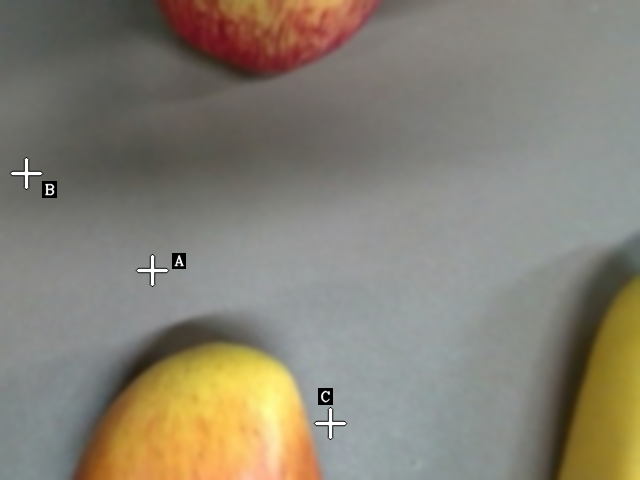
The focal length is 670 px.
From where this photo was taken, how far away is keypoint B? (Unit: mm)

177

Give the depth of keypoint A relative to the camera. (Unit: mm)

180

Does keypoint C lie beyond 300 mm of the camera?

no

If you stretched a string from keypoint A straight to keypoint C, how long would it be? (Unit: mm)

63

